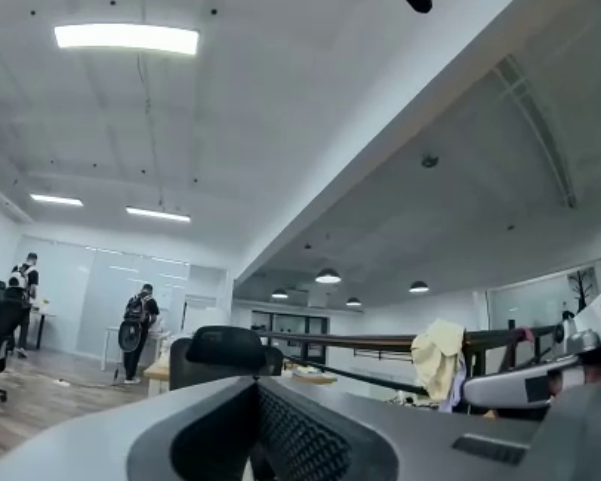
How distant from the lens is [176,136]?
3.053 m

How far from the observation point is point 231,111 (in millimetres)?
2774

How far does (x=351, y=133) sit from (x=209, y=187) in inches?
132.45

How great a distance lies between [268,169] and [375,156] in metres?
2.651

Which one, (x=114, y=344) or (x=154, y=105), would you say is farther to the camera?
(x=114, y=344)

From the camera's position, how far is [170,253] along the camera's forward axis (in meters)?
4.514

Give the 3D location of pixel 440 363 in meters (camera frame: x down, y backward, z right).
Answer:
(0.424, -0.697, 0.525)

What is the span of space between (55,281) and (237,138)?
4750 millimetres

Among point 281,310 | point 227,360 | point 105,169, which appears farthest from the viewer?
point 281,310

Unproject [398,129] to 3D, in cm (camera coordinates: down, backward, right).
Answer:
(-68.0, -130.4, 61.3)

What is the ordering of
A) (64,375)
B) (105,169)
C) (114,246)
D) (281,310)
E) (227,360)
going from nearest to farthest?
1. (227,360)
2. (64,375)
3. (105,169)
4. (114,246)
5. (281,310)

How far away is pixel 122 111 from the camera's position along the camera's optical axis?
2.437m

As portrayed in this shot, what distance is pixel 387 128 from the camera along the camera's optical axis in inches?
51.51

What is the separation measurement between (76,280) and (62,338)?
4.191 ft

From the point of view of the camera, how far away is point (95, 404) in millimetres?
1272

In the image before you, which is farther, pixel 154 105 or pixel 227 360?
pixel 154 105

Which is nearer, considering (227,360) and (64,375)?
(227,360)

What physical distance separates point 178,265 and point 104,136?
9.926 ft

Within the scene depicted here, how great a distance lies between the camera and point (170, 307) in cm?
410.6

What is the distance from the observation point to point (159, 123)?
276.1cm

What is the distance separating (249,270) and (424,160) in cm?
338.3

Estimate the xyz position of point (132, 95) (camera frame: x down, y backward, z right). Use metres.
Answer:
(-2.072, -2.263, -2.152)

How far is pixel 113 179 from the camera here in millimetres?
3606
